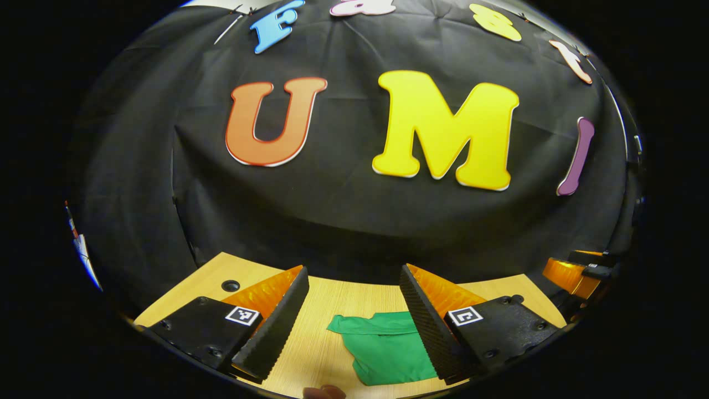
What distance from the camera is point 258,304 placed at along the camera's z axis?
7.1 centimetres

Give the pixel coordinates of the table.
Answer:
(327,299)

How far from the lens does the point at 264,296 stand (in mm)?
81

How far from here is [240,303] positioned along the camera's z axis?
0.07 m

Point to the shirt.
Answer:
(388, 346)
